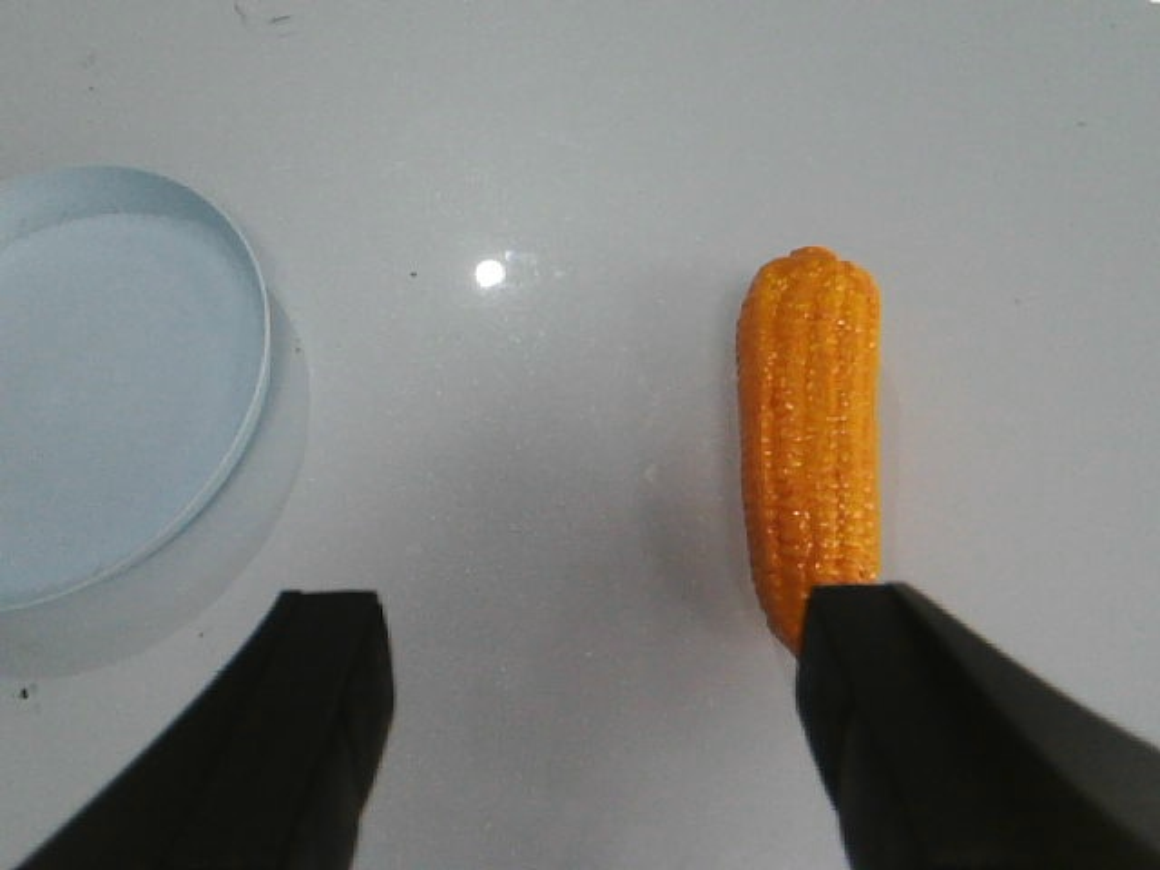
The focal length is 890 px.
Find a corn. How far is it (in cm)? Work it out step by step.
Pixel: (807, 325)
Endpoints: (742, 449), (876, 449)
Size in the image = 876 - 742 = 134 px
True size ~ 4.1 cm
Distance from the camera = focal length * true size / size in the image = 890 * 4.1 / 134 = 27.2 cm
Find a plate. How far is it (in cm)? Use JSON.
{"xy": [135, 307], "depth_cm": 37.1}
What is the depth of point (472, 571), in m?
0.31
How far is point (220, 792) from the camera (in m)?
0.08
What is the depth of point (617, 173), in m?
0.37
